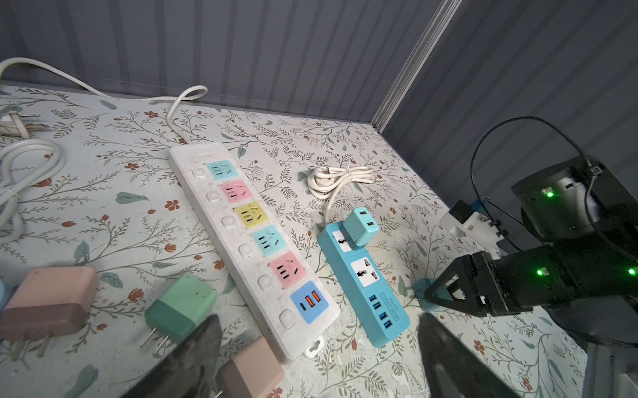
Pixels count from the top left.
Could a parallel gripper set to 98 millimeters close around the blue power strip at pixel 379,311? Yes or no?
Answer:
yes
